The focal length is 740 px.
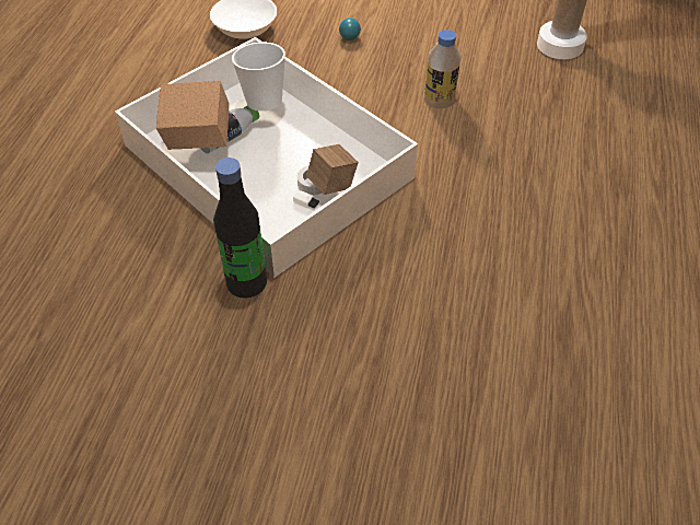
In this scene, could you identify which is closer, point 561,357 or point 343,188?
point 561,357

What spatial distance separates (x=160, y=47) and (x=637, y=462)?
43.98 inches

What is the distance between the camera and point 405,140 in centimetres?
116.3

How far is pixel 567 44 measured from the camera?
138.8cm

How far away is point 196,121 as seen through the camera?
113.7 centimetres

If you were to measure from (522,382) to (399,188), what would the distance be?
383mm

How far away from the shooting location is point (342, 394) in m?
0.957

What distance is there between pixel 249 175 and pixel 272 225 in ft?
0.395

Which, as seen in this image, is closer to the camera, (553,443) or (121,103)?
(553,443)

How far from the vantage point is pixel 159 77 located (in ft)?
4.522

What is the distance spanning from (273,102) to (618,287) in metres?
0.622

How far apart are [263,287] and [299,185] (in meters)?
0.206

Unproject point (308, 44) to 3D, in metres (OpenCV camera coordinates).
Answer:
(-0.081, -0.429, 1.446)

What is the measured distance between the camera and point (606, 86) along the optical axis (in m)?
1.363

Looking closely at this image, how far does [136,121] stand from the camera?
1.238 m

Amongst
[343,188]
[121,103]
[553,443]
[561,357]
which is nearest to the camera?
[553,443]

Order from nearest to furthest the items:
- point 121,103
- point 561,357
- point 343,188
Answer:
1. point 561,357
2. point 343,188
3. point 121,103

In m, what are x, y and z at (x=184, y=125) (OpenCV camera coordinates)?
(-0.258, -0.214, 1.137)

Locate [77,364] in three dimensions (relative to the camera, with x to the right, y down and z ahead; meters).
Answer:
(-0.369, 0.138, 0.980)

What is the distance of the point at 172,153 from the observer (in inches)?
48.83

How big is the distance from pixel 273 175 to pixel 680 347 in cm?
65.6

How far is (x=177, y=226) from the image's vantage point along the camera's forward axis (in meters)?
1.139
